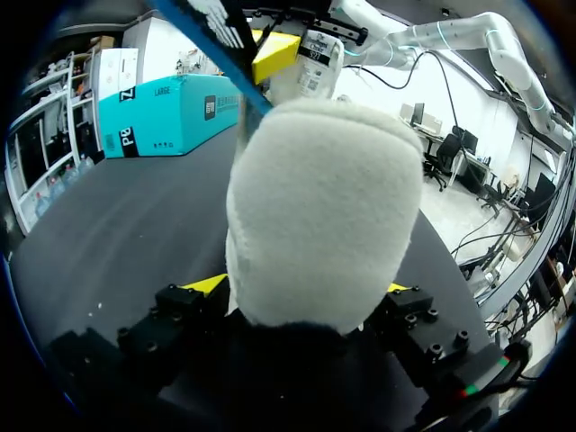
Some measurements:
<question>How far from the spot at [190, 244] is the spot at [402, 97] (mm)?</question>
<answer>That's roughly 3685 mm.</answer>
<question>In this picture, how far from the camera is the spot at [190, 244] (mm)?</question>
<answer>146 mm or so.</answer>
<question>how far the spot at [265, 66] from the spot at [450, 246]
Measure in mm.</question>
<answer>My estimate is 1997 mm.</answer>
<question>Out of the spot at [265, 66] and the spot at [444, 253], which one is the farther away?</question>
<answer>Farther: the spot at [444, 253]</answer>
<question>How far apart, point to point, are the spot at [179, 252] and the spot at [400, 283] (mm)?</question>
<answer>Approximately 193 mm.</answer>
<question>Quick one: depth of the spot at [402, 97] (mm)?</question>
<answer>Around 2509 mm.</answer>
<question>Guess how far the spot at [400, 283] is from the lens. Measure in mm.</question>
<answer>It's about 139 mm away.</answer>
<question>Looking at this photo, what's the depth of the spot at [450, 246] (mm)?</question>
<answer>Around 1330 mm.</answer>
